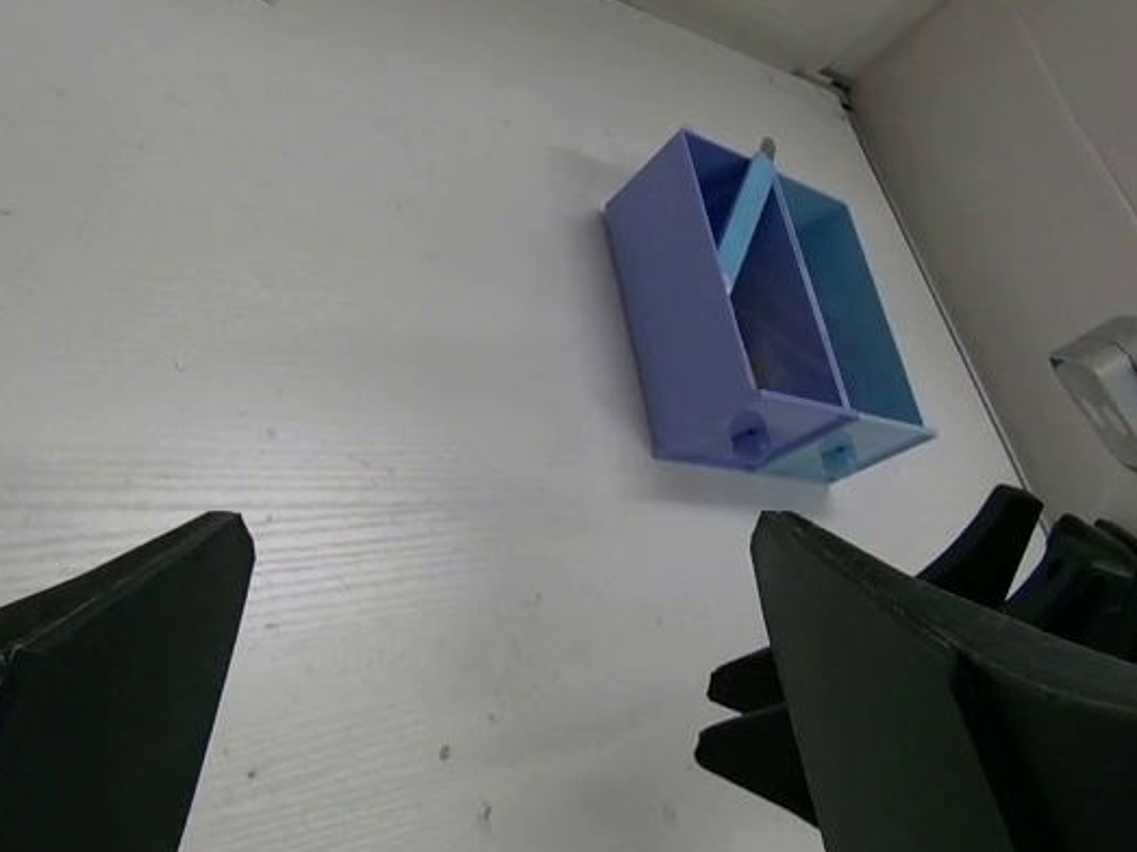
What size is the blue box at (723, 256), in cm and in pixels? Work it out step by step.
Actual size ~ 20.5 cm
Edges: (677, 136), (807, 477)
Size in pixels = sqrt((807 - 677)**2 + (477 - 136)**2) = 365 px
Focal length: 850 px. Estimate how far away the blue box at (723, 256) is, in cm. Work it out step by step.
Depth = focal length * actual size / size in pixels = 850 * 20.5 / 365 = 47.7 cm
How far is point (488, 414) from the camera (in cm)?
39.1
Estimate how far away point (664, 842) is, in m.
0.348
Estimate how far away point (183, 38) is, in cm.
38.2
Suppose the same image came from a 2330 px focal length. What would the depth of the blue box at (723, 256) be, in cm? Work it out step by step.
Depth = focal length * actual size / size in pixels = 2330 * 20.5 / 365 = 130.9 cm
